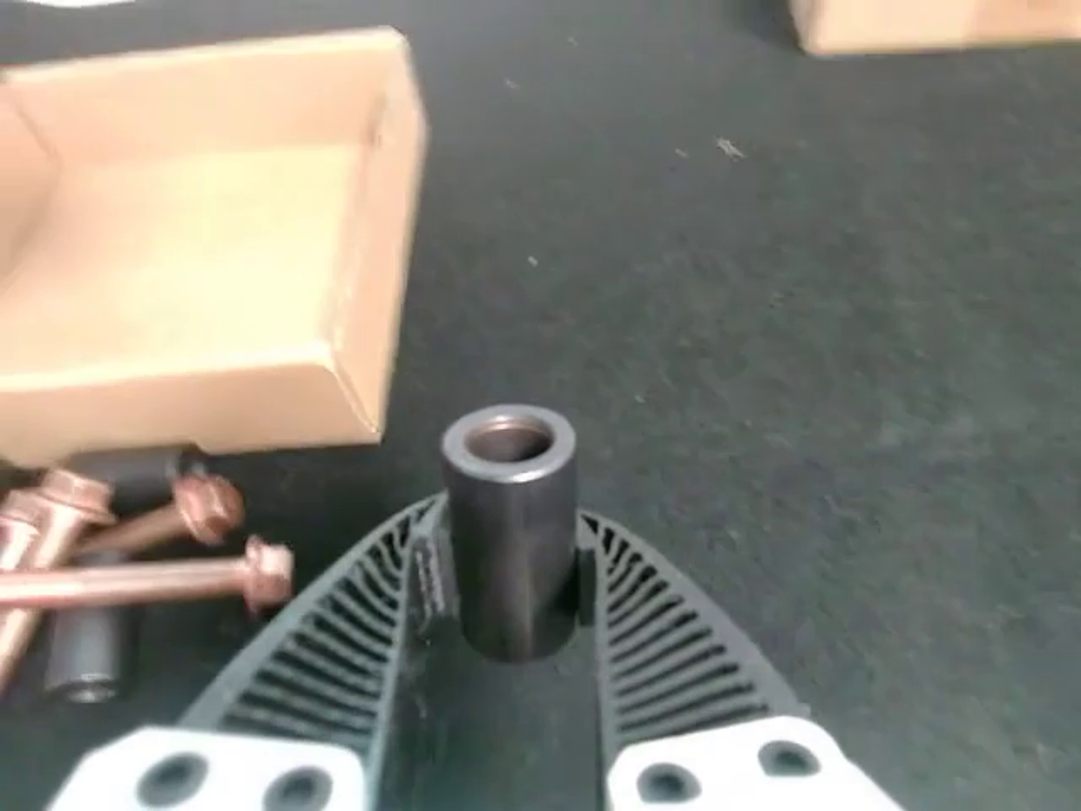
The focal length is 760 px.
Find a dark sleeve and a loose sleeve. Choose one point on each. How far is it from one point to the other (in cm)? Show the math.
Dark sleeve: pixel (507, 543), depth: about 11.8 cm
Loose sleeve: pixel (83, 653), depth: about 18.3 cm
Offset across the image: about 11.2 cm
Depth offset = 18.3 - 11.8 = 6.5 cm
Distance = sqrt(offset across the image^2 + depth offset^2) = sqrt(11.2^2 + 6.5^2) = 12.9 cm
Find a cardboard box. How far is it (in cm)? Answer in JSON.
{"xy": [363, 254], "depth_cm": 22.6}
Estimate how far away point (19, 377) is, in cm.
20.1
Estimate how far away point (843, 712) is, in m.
0.175
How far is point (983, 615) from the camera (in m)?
0.184
